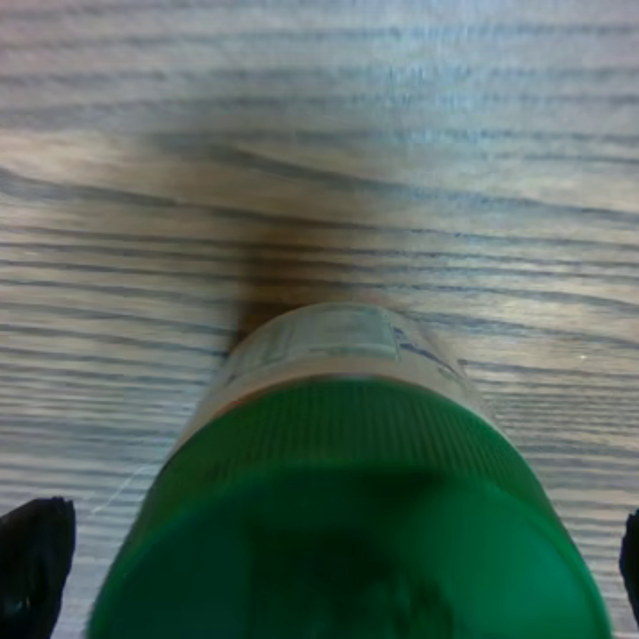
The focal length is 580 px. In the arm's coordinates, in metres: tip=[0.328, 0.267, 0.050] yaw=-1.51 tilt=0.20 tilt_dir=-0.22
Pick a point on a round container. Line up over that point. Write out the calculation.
Round container: at (346, 521)
Going straight down, the gripper lands at: (335, 403)
Error right in the image ~ -0.001 m
Error up in the image ~ 0.018 m (measured in the arm's xy plane; from this camera angle, the point appears below the landing spot)
Image right, in the arm's axes = (cos(yaw), sin(yaw)) = (cos(-1.51), sin(-1.51)) = (0.061, -0.998)
Image up, in the arm's axes = (-sin(yaw), cos(yaw)) = (0.998, 0.061)
Move = error right * image right + error up * image up = -0.001 * (0.061, -0.998) + 0.018 * (0.998, 0.061) = (0.018, 0.002) m
New position = tip + move = (0.328, 0.267) + (0.018, 0.002) = (0.346, 0.269) m
Length of the move = sqrt(0.018**2 + 0.002**2) = 0.018 m
Lined up to begin with (within 0.02 m)? 0.018 < 0.02, so yes
